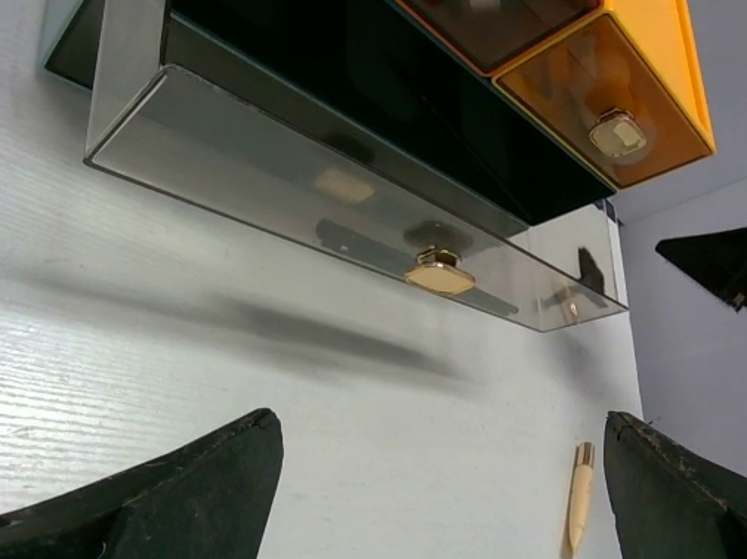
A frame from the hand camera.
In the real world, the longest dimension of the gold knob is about 3 cm.
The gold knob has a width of 2 cm.
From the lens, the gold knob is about 30 cm away.
